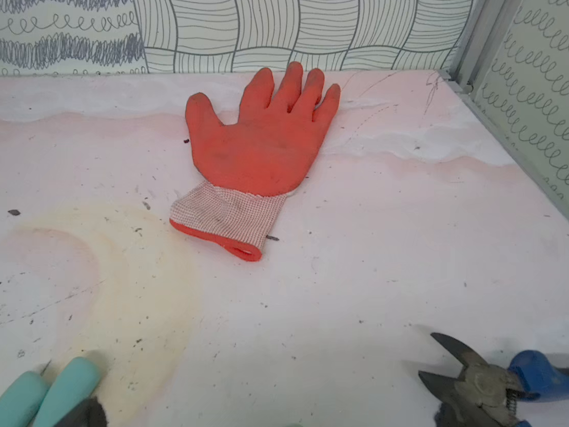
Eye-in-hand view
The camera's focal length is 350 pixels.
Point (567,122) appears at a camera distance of 351 millimeters.
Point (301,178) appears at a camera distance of 259 millimeters.
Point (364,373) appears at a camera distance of 179 millimeters.
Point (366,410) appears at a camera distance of 167 millimeters.
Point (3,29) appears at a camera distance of 350 millimeters.
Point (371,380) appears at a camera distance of 177 millimeters.
